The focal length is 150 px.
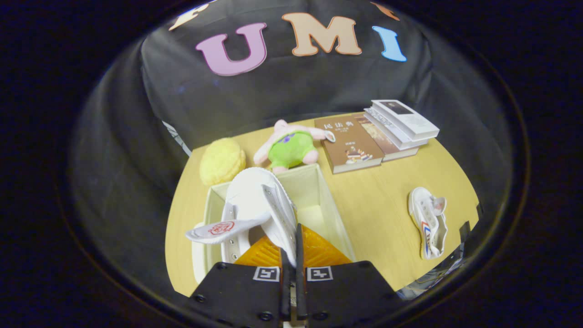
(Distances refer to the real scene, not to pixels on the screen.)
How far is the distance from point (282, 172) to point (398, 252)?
343 millimetres

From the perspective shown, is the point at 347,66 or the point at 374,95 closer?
the point at 347,66

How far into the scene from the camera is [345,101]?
669 millimetres

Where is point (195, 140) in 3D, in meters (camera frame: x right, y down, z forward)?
(-0.597, -0.201, 0.734)

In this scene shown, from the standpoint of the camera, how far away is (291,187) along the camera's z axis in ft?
0.870

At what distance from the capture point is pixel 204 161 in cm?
40.7

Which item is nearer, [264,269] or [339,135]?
[264,269]

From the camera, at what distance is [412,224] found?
268 millimetres

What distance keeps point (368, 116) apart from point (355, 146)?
23.3cm

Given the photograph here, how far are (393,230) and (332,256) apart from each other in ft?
0.995

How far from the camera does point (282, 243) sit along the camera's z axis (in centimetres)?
10.3

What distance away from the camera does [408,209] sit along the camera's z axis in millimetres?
299

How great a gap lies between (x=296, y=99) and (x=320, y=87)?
0.442 ft

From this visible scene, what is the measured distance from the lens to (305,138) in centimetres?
38.7

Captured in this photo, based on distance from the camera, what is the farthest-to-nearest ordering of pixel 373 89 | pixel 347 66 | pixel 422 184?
1. pixel 373 89
2. pixel 347 66
3. pixel 422 184

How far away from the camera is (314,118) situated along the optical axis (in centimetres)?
74.1

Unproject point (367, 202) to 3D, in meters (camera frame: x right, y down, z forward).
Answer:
(0.185, 0.097, 0.344)

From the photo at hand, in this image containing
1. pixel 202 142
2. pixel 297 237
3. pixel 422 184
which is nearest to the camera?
pixel 297 237

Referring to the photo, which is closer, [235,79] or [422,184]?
[422,184]

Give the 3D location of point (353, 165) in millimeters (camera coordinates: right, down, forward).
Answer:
(164, -14, 397)

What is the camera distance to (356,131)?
48.8cm

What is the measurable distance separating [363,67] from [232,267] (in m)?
0.861

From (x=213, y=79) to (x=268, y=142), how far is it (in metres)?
0.493
